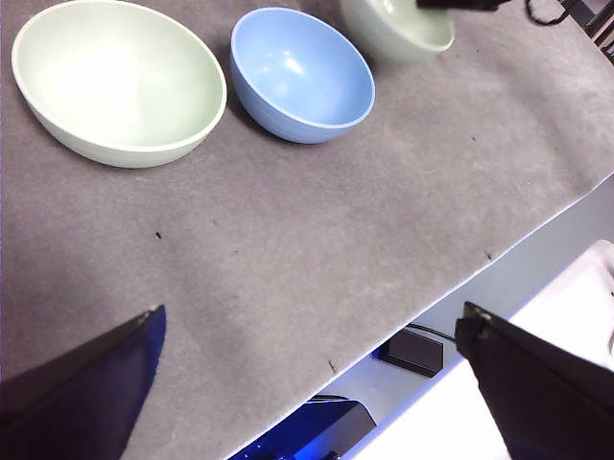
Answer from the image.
To land the fingertips on the blue bowl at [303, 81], translate the gripper 0.4 inches left, 2.3 inches up and 13.8 inches forward.
